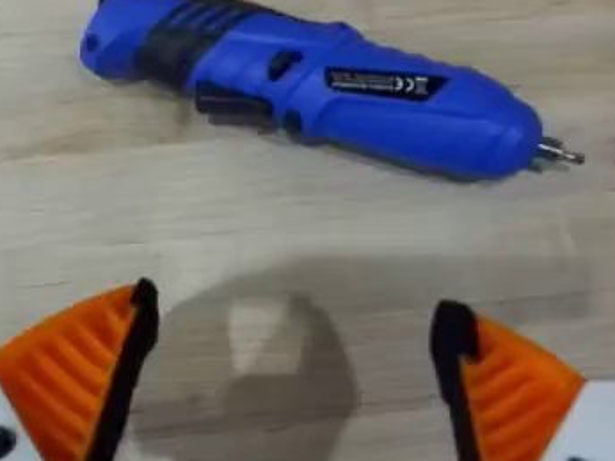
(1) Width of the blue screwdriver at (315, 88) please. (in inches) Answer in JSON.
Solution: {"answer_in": 2.0}
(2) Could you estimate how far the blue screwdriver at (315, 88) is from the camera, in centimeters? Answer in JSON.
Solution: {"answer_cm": 27.5}
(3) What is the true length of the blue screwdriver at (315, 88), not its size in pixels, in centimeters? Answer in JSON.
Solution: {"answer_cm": 20.4}
